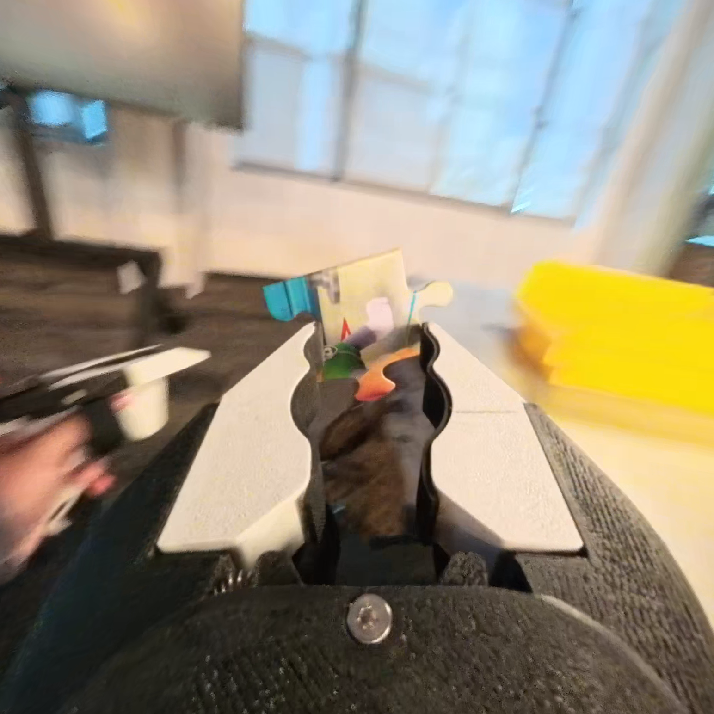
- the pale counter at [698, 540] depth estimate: 237mm
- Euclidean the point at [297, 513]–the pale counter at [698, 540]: 306mm
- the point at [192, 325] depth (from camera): 2007mm
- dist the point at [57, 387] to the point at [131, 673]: 283mm
